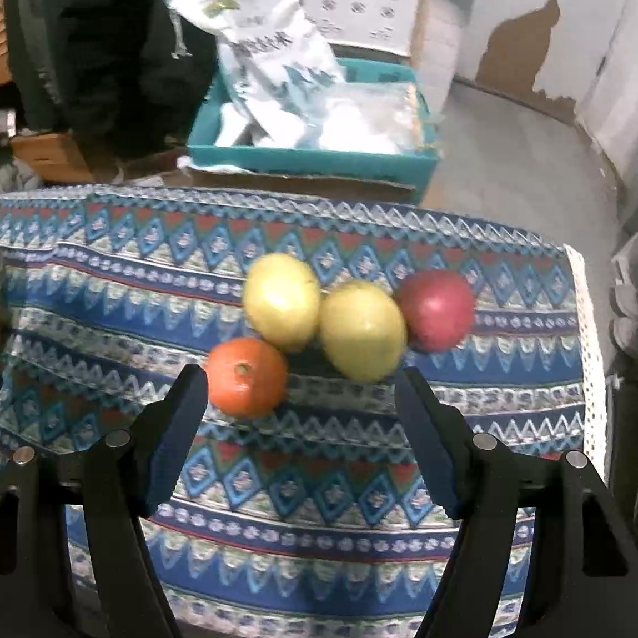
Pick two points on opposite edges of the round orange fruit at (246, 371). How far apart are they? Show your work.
Physical size ≈ 6.0 cm
Opposite edges: (241, 337), (253, 418)
Size in the image = √((253 - 241)² + (418 - 337)²) = 82 px
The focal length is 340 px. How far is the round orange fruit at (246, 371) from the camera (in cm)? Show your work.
Distance = focal length × physical size / size in the image = 340 × 6.0 / 82 = 24.9 cm
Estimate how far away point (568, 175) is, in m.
0.952
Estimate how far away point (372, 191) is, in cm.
47.0
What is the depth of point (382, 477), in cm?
23.8
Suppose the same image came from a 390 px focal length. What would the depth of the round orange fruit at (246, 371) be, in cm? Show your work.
Distance = focal length × physical size / size in the image = 390 × 6.0 / 82 = 28.5 cm
